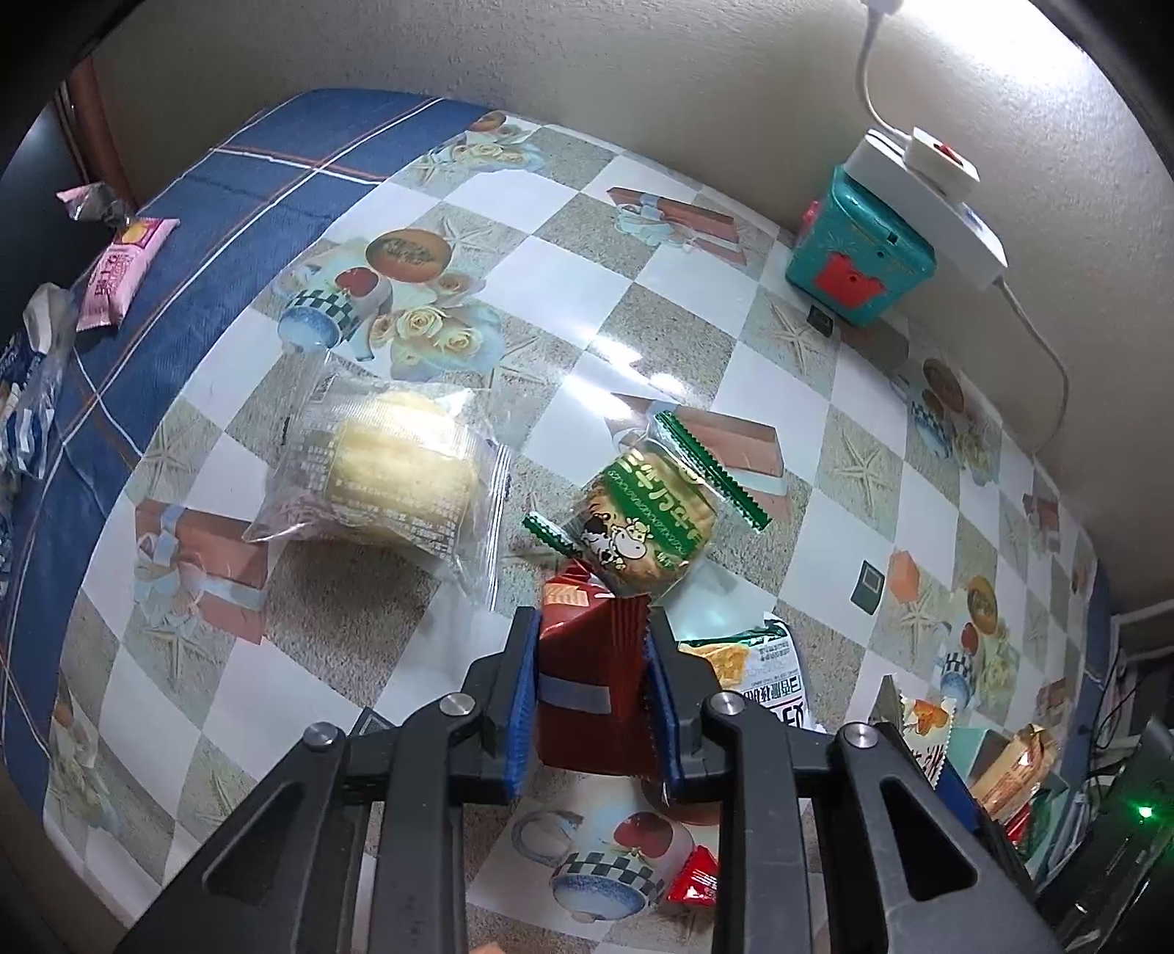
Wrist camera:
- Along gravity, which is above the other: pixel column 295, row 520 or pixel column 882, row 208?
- Pixel column 882, row 208.
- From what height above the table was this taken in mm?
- 174 millimeters.
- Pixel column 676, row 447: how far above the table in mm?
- 20 millimeters.
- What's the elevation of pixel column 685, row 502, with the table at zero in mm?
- 23 millimeters.
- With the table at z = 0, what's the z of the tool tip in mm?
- 41 millimeters.
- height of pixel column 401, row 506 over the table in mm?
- 36 millimeters.
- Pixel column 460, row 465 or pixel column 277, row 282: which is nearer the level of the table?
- Pixel column 277, row 282.
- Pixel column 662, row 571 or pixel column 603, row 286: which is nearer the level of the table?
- Pixel column 603, row 286.
